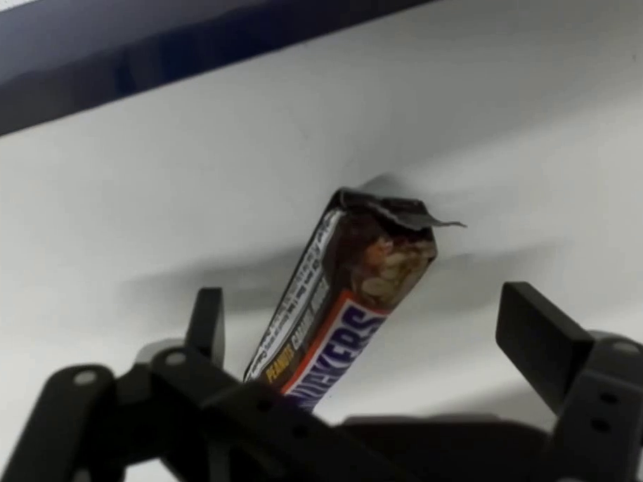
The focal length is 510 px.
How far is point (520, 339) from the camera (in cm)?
14.4
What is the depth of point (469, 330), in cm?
21.5
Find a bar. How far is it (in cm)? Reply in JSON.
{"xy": [336, 315], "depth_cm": 15.2}
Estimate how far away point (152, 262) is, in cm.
14.9
